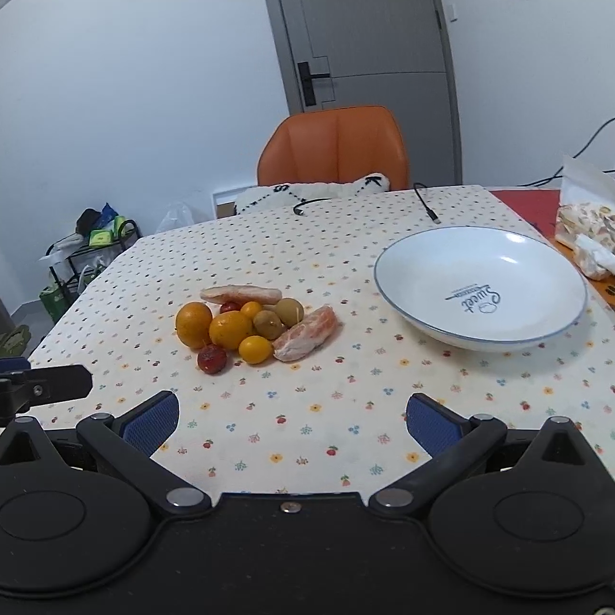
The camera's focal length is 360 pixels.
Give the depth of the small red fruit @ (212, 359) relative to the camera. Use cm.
Approx. 30.0 centimeters.

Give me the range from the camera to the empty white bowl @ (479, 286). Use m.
Approx. 0.329 meters.

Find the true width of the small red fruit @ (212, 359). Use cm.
Approx. 2.5 centimeters.

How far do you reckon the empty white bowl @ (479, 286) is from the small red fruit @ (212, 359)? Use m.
Approx. 0.271 meters.

